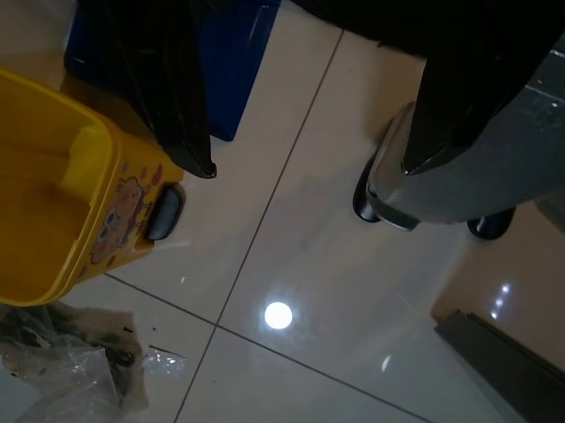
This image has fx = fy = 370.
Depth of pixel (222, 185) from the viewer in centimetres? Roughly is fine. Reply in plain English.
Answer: The depth is 67 cm.
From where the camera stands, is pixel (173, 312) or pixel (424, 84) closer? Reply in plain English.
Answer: Closer: pixel (424, 84)
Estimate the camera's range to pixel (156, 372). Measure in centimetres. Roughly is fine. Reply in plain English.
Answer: About 68 cm from the camera.
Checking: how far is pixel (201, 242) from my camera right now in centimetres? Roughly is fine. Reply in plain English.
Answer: Pixel (201, 242) sits about 68 cm away.
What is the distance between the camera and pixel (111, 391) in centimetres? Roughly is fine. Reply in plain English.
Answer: Looks like 61 cm.
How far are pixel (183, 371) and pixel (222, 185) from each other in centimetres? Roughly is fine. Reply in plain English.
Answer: 35 cm
